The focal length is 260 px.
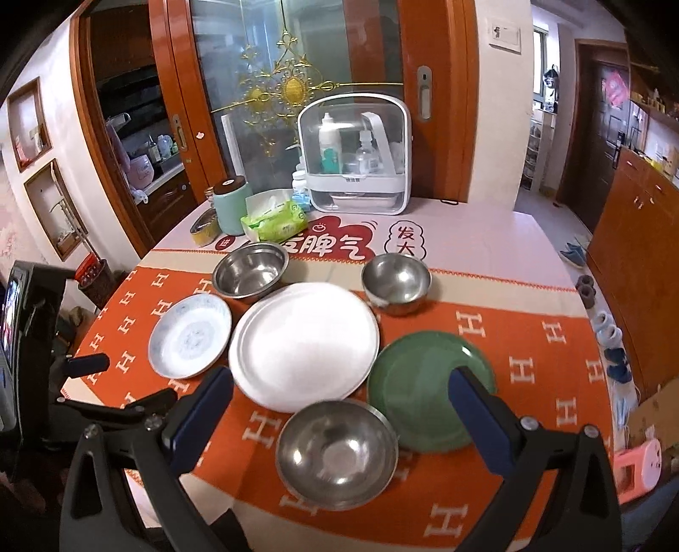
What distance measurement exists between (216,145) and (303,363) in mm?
773

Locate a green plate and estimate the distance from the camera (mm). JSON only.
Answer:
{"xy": [424, 393], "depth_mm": 310}

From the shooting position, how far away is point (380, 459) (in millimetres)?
217

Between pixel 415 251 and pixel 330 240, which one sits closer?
pixel 415 251

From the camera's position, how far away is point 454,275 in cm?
45.9

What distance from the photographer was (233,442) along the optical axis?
285 mm

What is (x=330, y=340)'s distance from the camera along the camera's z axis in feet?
1.27

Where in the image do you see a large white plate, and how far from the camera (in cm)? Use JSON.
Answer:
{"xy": [304, 345], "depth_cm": 38.6}

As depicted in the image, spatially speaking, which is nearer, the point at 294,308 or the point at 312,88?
the point at 294,308

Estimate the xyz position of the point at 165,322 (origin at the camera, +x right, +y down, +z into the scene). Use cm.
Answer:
(-33.6, 5.7, 41.4)

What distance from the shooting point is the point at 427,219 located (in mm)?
599

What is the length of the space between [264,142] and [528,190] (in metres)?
3.01

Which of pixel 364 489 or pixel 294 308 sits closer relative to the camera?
pixel 364 489

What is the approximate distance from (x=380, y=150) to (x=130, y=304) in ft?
2.31

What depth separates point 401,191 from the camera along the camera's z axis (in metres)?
0.56

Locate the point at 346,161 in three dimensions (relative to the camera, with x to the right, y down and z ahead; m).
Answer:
(0.013, -0.317, 0.570)

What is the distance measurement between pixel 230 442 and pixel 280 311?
227mm

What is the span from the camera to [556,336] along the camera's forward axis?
0.33 metres

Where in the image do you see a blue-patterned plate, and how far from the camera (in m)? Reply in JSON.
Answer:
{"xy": [189, 336], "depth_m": 0.409}

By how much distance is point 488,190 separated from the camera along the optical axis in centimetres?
61.5
